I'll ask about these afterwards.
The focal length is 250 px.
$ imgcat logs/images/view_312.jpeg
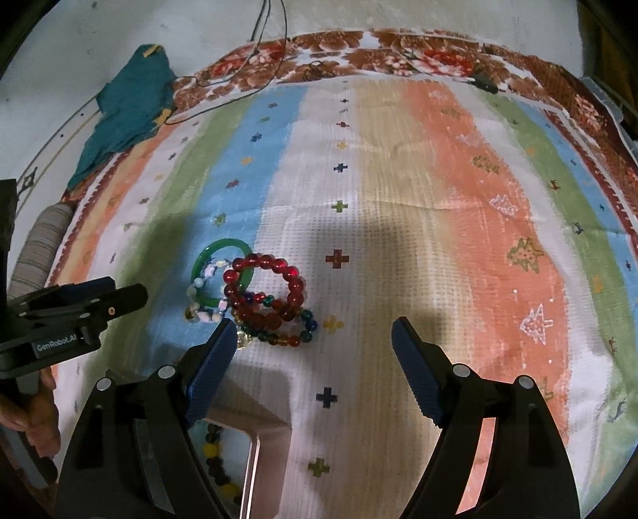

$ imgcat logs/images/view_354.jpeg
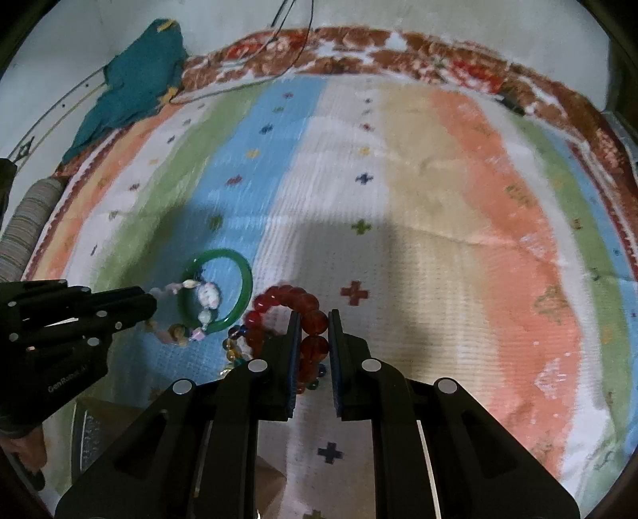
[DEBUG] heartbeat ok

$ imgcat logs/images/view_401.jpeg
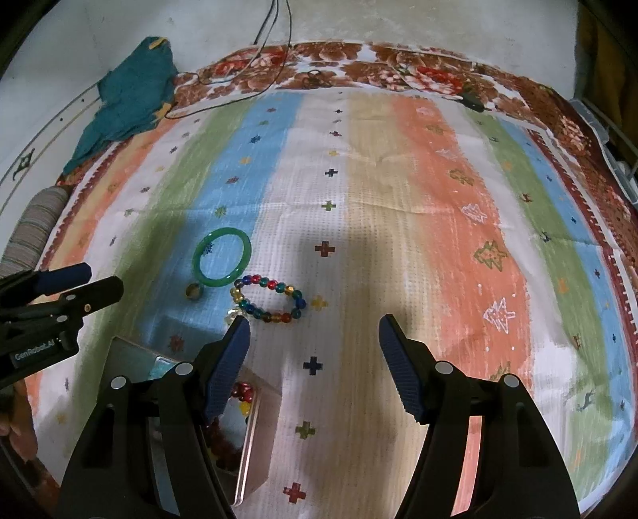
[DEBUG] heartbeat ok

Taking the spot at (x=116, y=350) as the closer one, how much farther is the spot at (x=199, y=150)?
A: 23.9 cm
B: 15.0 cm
A
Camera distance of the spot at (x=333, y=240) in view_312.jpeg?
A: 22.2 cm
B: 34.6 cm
A
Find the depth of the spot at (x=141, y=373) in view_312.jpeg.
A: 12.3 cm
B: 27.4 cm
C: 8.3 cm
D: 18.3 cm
D
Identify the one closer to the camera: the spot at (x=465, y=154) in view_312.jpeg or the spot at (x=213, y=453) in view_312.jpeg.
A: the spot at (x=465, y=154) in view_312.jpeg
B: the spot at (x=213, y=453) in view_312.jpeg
B
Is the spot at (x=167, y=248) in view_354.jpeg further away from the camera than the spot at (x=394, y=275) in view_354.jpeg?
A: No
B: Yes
B
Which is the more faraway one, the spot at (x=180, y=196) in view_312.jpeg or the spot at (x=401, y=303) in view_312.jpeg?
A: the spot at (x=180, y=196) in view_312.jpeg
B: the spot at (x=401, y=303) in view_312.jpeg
A
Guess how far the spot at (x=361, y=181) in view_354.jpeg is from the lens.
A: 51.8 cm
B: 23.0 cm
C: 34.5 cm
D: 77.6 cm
B
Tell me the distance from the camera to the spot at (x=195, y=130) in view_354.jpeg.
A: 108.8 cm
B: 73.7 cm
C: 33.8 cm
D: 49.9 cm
C
